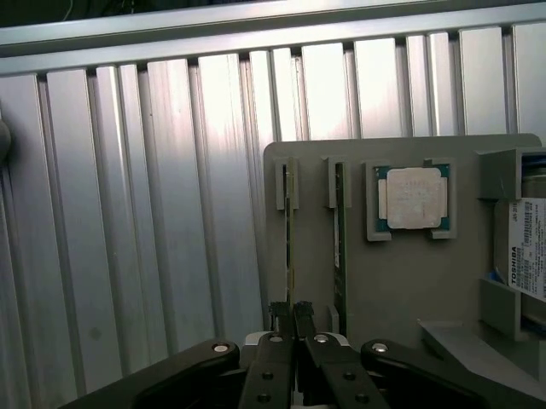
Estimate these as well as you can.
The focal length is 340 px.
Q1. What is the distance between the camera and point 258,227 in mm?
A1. 262

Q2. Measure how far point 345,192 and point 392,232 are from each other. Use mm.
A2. 54

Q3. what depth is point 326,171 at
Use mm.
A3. 244

